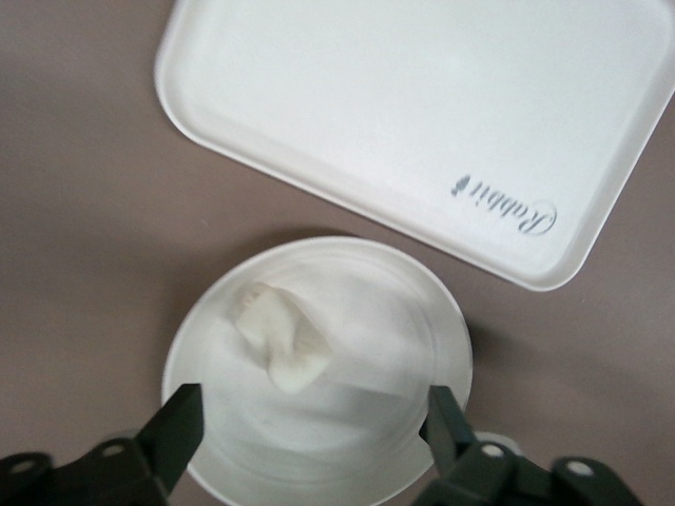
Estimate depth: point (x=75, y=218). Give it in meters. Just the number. 0.226
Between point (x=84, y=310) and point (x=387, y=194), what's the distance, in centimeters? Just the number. 19.5
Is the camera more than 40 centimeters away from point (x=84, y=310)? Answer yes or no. no
